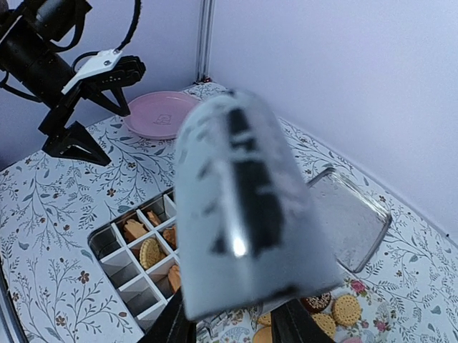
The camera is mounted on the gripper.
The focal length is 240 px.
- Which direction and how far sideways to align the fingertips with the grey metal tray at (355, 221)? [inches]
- 9.4 inches right.
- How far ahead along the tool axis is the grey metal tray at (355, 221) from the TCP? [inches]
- 10.6 inches.
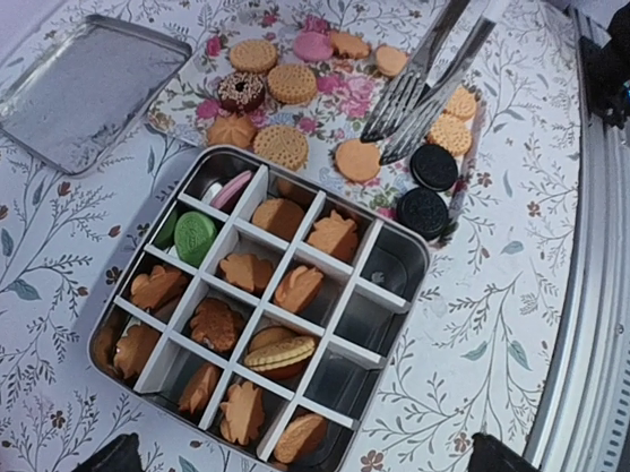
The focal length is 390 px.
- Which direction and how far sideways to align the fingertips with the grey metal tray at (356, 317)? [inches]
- 1.6 inches right.
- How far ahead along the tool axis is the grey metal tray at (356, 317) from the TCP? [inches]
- 7.4 inches.
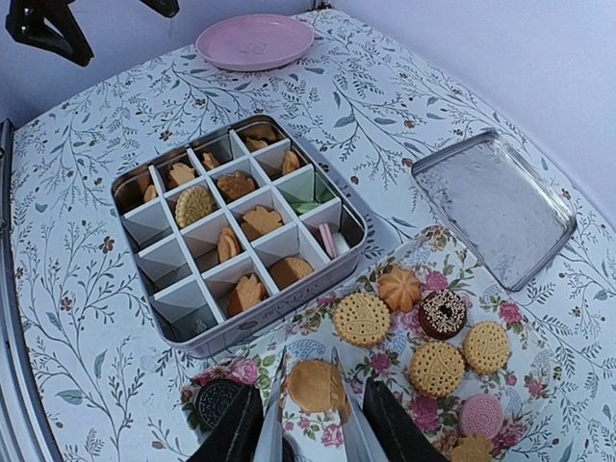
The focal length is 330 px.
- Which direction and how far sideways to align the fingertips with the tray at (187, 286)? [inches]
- 3.7 inches left.
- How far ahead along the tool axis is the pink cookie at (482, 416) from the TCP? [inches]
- 2.7 inches.
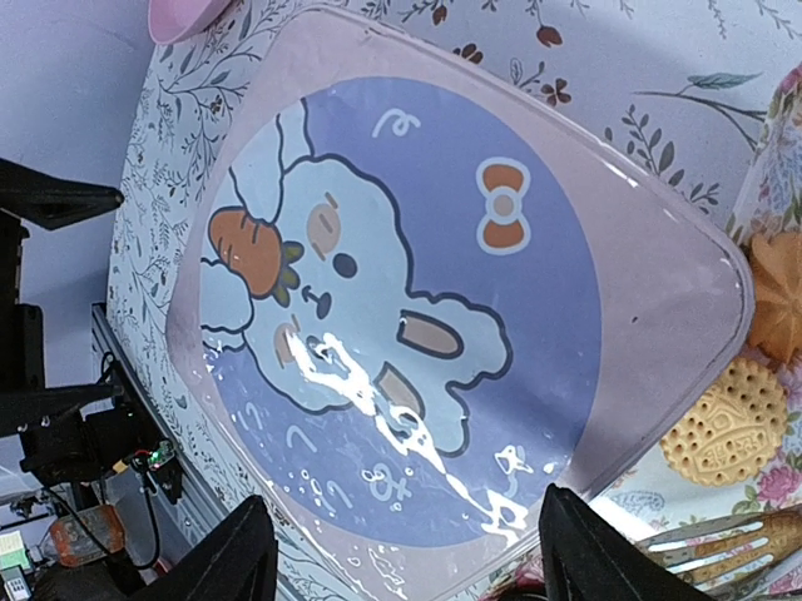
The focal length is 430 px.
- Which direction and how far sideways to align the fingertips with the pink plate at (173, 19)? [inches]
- 8.7 inches left.
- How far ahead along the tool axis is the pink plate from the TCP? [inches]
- 13.1 inches.
